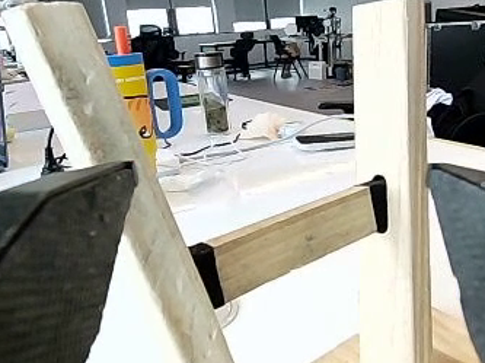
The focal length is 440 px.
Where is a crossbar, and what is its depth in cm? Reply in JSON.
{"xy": [289, 236], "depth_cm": 19.4}
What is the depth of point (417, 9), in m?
0.217
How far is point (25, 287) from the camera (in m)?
0.062
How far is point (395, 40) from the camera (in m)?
0.219
